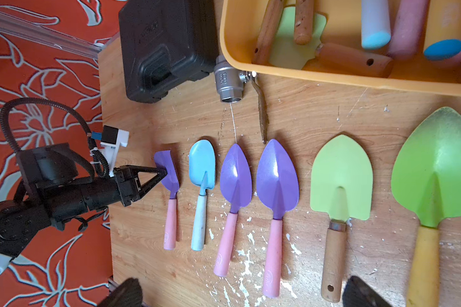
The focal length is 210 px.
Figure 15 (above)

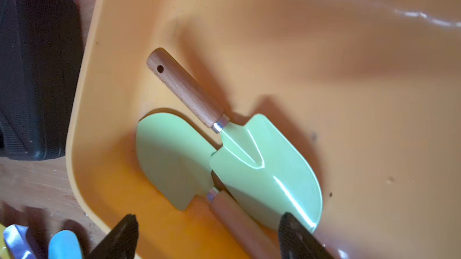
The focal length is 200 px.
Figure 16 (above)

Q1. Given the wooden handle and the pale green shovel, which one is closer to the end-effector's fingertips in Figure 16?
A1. pale green shovel

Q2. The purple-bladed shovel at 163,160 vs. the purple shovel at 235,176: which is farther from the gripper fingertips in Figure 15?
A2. purple-bladed shovel

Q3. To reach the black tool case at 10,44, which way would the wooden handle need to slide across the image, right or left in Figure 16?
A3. left

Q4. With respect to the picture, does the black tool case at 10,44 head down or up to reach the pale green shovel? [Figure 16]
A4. down

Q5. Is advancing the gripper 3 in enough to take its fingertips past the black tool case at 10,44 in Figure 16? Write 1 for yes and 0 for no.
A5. 0

